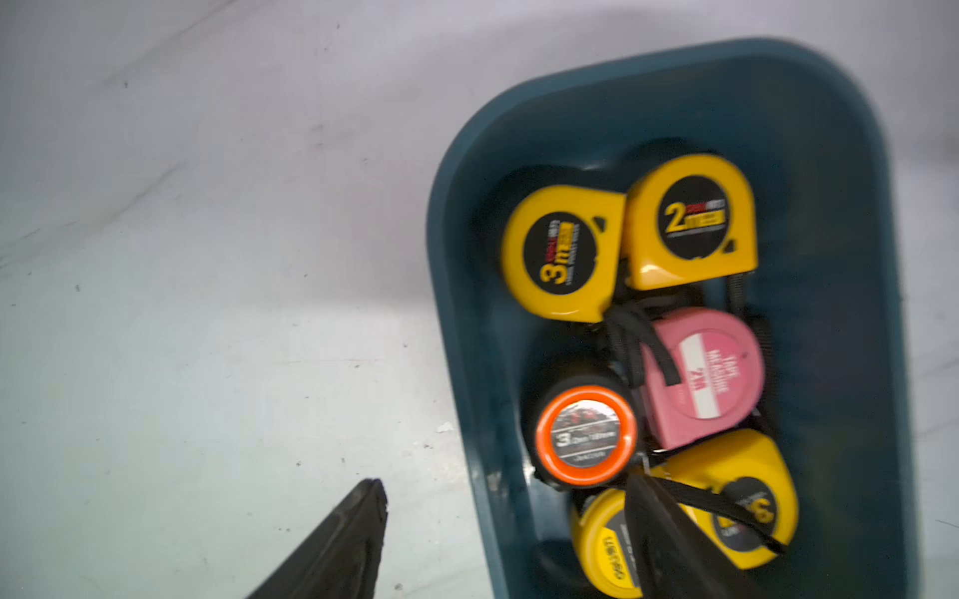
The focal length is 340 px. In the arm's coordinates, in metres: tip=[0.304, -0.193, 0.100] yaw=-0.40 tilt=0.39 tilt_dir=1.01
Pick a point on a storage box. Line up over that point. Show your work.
Storage box: pixel (831, 259)
Going straight down, the gripper lands at: (486, 450)
Error right in the picture ≈ 0.144 m
Error up in the picture ≈ 0.061 m
Picture right, in the arm's axes = (cos(yaw), sin(yaw)) = (cos(-0.40), sin(-0.40)) = (0.921, -0.389)
Picture up, in the arm's axes = (-sin(yaw), cos(yaw)) = (0.389, 0.921)
Move = error right · picture right + error up · picture up = 0.144 · (0.921, -0.389) + 0.061 · (0.389, 0.921) = (0.156, 0.000) m
Goal = tip + move = (0.304, -0.193) + (0.156, 0.000) = (0.460, -0.193) m
Distance to move = √(0.156² + 0.000²) = 0.156 m
Lined up to begin with (within 0.02 m)? 0.156 ≥ 0.02, so no
